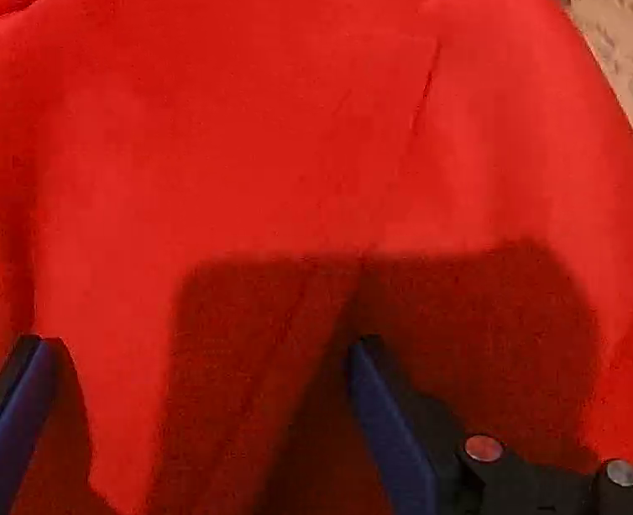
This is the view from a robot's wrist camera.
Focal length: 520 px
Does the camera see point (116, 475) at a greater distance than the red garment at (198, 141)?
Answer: No
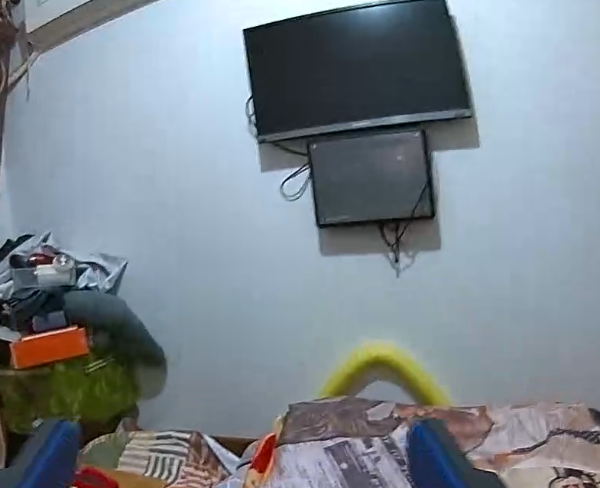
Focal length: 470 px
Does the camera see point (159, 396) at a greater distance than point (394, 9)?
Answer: Yes
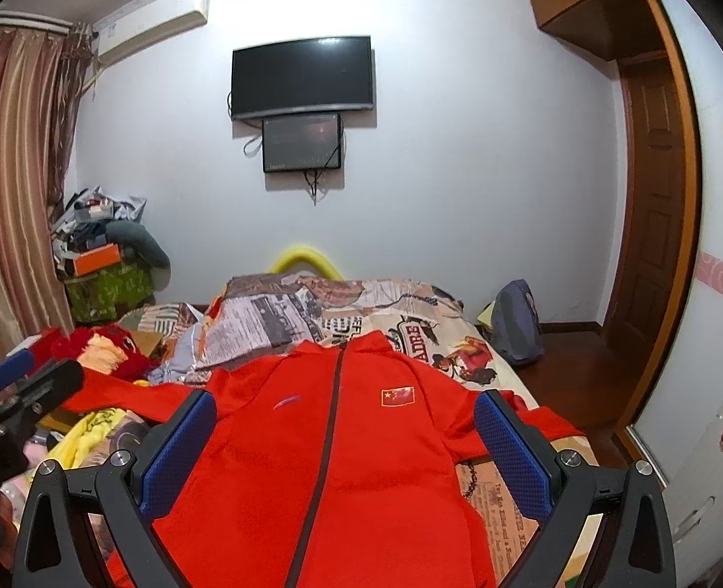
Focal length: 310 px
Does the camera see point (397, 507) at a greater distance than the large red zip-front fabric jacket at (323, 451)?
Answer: No
